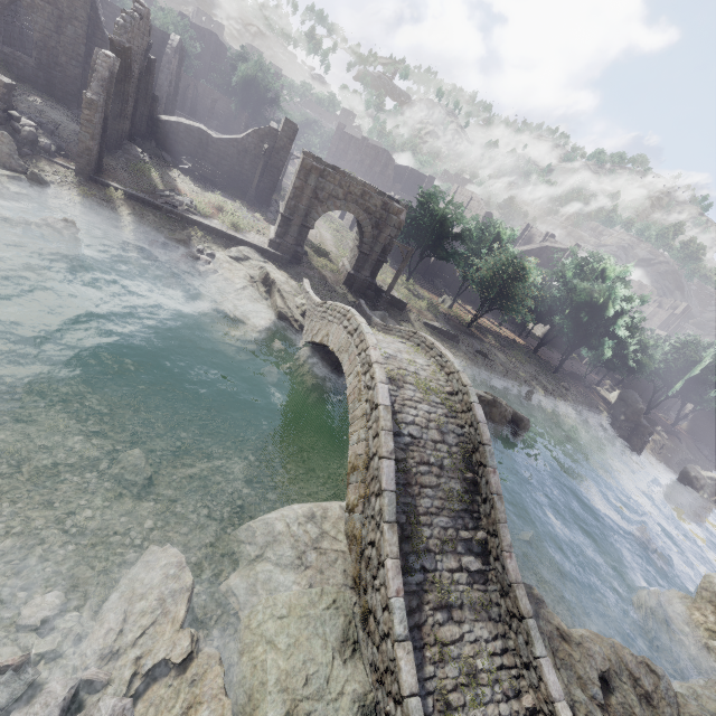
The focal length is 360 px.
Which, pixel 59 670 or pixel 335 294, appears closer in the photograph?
pixel 59 670

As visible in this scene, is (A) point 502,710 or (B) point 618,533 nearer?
(A) point 502,710

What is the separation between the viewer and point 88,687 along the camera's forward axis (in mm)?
5477

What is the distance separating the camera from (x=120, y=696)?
5.40 metres

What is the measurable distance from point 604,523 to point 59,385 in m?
27.6

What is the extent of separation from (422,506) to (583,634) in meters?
5.73

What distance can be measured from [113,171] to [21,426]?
17568mm

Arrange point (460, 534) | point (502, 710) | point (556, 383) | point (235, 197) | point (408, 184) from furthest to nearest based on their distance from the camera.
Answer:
1. point (408, 184)
2. point (556, 383)
3. point (235, 197)
4. point (460, 534)
5. point (502, 710)

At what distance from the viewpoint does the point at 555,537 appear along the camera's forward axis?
16906mm

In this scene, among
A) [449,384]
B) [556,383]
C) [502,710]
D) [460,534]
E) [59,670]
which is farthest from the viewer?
[556,383]

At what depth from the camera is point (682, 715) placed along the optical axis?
9.55 metres

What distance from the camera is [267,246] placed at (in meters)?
23.1

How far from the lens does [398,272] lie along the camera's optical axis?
78.3ft

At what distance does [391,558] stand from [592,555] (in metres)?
16.0

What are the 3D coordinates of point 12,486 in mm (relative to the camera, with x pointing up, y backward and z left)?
(-2795, -7812, 7532)

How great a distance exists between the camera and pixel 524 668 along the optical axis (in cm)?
829

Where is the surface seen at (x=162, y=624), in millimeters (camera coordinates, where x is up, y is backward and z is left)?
(-4722, -6336, 3455)

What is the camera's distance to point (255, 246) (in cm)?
2214

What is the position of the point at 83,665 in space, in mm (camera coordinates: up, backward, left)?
(-4896, -5707, 4378)

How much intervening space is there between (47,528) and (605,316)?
4201 centimetres

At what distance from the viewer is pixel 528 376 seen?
34531 millimetres

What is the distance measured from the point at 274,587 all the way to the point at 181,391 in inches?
302

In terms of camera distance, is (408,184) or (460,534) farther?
(408,184)
